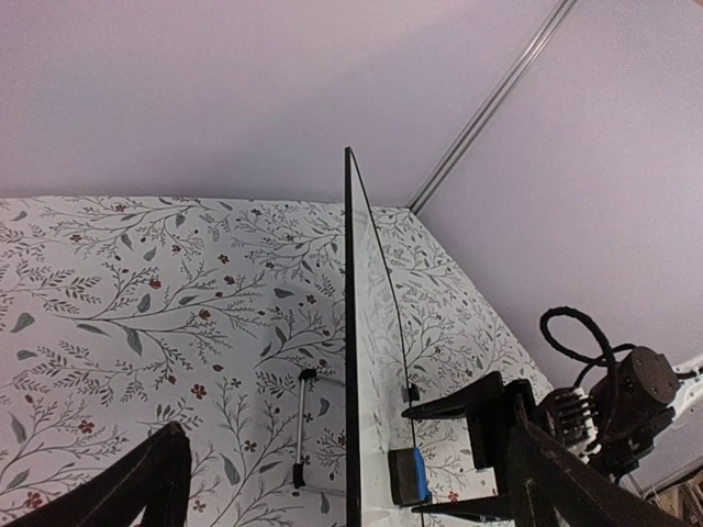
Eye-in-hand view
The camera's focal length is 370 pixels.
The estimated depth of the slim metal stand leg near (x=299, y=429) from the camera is 39 centimetres.
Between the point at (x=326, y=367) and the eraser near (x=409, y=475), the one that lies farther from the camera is the point at (x=326, y=367).
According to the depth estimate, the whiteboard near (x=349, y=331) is 21 centimetres from the camera.
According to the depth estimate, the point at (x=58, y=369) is 28 centimetres from the camera.
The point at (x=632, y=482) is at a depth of 63 centimetres.
